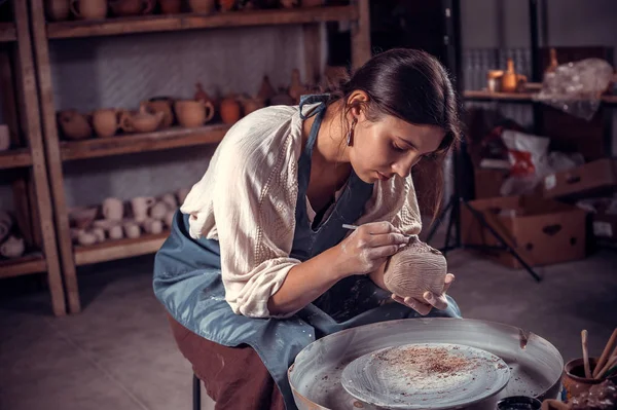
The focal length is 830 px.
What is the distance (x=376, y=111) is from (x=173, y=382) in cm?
164

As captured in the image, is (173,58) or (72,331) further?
(173,58)

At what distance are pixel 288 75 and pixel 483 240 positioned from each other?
149 centimetres

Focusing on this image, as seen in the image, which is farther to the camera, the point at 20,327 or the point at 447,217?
the point at 447,217

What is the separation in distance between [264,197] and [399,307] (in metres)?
0.39

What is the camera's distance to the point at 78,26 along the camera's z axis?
363cm

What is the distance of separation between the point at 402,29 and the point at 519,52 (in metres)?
0.87

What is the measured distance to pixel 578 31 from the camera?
187 inches

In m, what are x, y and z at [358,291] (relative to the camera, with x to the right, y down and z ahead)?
(0.12, 0.20, 1.94)

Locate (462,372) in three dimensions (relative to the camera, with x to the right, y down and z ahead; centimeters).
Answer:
(27, 29, 144)

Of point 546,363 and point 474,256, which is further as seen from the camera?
point 474,256

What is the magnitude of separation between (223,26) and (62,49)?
0.82 metres

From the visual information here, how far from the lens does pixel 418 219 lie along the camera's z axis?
2047 mm

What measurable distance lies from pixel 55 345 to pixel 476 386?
242 cm

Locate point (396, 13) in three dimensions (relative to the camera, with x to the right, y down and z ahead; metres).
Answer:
(0.60, -1.31, 5.66)

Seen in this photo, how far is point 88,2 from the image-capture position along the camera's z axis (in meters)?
3.71

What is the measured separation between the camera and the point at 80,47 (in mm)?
4188

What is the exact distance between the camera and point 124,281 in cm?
421

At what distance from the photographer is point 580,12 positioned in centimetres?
473

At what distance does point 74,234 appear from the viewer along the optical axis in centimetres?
390

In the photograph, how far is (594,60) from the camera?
4.32 metres

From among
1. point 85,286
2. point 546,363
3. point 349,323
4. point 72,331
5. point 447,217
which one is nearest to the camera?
point 546,363

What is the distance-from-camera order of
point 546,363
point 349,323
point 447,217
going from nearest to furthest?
point 546,363
point 349,323
point 447,217
